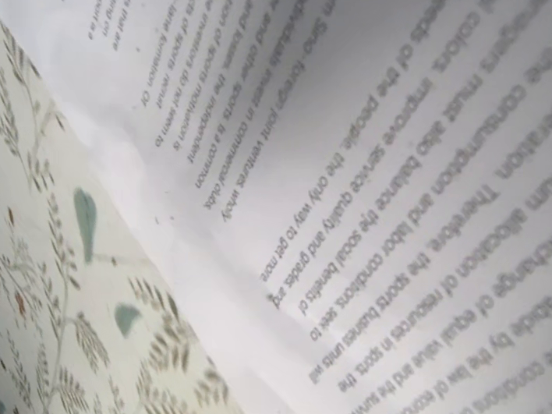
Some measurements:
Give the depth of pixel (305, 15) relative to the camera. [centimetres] Close to 11.0 cm.
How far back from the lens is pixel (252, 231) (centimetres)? 13.6 cm from the camera.
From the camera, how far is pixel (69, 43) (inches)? That's 7.4 in.
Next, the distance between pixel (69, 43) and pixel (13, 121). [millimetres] ~74 mm
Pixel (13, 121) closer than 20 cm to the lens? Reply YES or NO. NO
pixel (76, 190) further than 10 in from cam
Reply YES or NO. NO
